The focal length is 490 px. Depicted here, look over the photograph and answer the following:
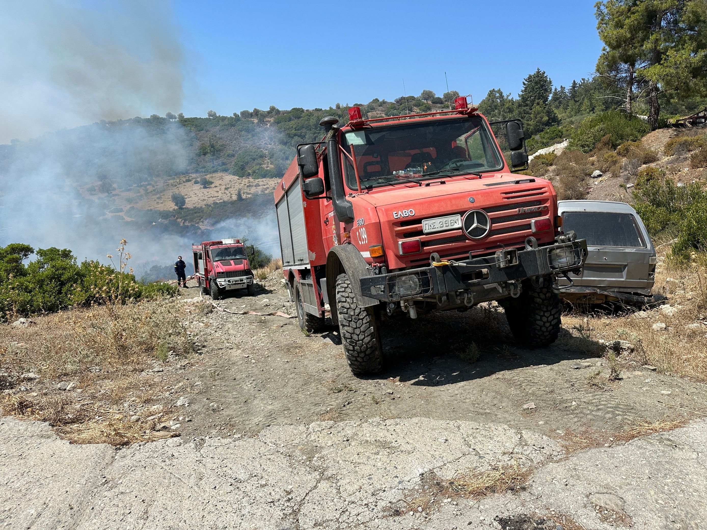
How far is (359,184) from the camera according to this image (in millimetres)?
5641

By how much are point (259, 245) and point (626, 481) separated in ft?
116

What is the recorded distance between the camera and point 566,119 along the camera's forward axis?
61.5 meters

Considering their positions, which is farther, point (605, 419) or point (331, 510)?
point (605, 419)

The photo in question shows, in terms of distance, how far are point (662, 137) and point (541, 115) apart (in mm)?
34570

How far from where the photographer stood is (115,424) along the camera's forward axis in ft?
15.8

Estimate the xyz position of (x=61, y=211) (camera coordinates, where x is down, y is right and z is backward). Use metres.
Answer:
(-6.45, -35.49, -59.81)

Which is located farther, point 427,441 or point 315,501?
point 427,441

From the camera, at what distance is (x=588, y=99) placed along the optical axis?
68562 millimetres

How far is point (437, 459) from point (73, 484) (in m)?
2.68

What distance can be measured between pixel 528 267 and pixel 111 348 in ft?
21.4

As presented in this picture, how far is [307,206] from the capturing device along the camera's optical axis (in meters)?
7.69

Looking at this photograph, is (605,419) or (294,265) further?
(294,265)

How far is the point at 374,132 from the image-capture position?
5848mm

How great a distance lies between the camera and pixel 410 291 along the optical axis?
4.62 meters

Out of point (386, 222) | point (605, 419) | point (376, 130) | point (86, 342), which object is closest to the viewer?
point (605, 419)

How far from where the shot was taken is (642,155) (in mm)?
22000

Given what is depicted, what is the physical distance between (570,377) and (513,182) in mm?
2014

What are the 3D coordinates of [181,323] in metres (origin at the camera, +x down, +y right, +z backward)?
(1.29, -3.78, -10.80)

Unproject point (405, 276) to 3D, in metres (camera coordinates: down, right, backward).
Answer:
(0.11, 0.49, -4.64)

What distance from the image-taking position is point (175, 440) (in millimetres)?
4477

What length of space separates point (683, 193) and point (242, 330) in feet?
42.8

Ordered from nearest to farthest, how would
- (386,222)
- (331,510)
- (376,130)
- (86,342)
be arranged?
(331,510), (386,222), (376,130), (86,342)
